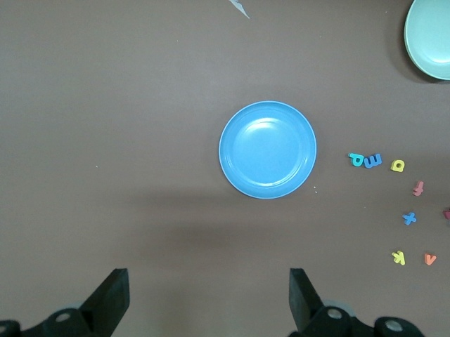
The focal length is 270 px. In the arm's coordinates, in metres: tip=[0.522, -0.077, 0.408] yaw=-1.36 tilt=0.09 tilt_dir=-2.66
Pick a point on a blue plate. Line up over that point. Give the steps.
Blue plate: at (268, 147)
Going straight down, the gripper lands at: (217, 166)
Offset right in the picture ≈ 0.106 m
Offset up in the picture ≈ 0.037 m
Picture right, in the arm's axes = (cos(yaw), sin(yaw)) = (cos(-1.36), sin(-1.36)) = (0.209, -0.978)
Picture up, in the arm's axes = (-sin(yaw), cos(yaw)) = (0.978, 0.209)
Move = offset right × picture right + offset up × picture up = 0.106 × (0.209, -0.978) + 0.037 × (0.978, 0.209) = (0.058, -0.096) m
Goal = tip + move = (0.522, -0.077) + (0.058, -0.096) = (0.580, -0.173) m
Length of the move = √(0.058² + (-0.096)²) = 0.112 m
Lined up before the move (within 0.02 m)? 0.112 ≥ 0.02, so no
